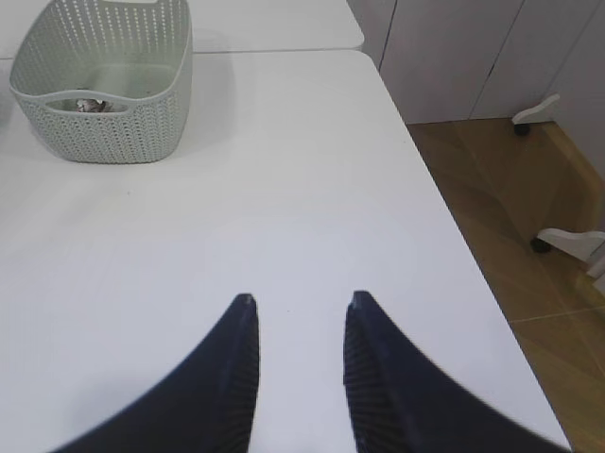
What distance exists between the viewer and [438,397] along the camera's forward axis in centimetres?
7.3

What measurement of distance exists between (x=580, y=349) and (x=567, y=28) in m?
0.974

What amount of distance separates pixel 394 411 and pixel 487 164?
1648 mm

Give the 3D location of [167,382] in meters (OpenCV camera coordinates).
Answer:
(-0.023, 0.029, 0.078)

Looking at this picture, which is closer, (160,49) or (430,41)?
(160,49)

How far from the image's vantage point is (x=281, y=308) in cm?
39.3

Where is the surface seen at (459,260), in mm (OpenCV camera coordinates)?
(147, 49, 441)

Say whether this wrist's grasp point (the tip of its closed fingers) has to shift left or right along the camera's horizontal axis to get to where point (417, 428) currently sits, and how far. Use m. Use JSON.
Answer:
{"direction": "right", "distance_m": 0.017}

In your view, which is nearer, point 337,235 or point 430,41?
point 337,235

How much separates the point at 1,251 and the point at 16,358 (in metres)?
0.105

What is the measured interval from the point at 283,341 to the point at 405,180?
0.227m

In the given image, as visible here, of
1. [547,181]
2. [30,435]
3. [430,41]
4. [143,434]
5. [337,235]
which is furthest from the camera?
[547,181]

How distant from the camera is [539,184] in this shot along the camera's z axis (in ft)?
5.076

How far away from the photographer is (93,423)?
0.326 metres

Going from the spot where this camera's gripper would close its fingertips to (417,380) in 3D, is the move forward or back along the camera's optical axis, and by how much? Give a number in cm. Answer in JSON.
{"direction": "back", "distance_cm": 4.3}

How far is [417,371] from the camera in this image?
0.264ft

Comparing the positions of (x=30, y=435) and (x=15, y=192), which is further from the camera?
(x=15, y=192)

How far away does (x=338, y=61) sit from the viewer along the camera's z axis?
25.35 inches

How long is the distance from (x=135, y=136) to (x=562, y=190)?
1.492 meters

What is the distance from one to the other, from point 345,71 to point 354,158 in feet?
0.556

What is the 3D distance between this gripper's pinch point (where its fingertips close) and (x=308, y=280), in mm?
295

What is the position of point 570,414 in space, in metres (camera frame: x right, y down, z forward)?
(0.612, 0.476, 1.074)

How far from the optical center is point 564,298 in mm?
1273

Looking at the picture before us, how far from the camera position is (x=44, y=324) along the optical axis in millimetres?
368

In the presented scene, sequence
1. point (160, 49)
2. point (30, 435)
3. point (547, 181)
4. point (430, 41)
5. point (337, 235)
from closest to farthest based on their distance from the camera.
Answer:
point (30, 435), point (337, 235), point (160, 49), point (430, 41), point (547, 181)

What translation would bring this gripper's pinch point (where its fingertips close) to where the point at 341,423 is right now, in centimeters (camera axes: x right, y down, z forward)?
(2.8, 13.1, 21.9)

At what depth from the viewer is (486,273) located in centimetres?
130.5
